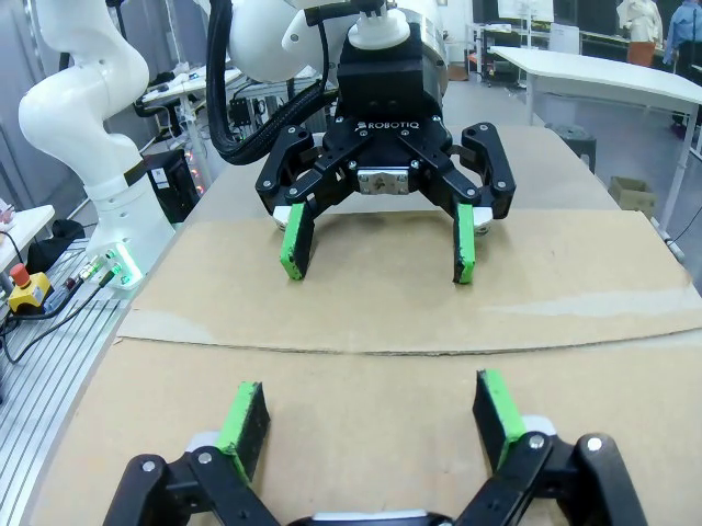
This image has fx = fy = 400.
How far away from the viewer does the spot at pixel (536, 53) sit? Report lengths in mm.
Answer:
1463 mm.
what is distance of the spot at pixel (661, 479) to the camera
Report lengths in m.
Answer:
0.097 m.
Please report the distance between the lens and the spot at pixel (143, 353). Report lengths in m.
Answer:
0.201 m.
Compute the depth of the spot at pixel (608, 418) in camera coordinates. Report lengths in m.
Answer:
0.122 m.
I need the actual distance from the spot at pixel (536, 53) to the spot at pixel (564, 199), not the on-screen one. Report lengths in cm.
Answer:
145.6 cm.
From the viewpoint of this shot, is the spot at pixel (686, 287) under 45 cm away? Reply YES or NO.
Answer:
YES.
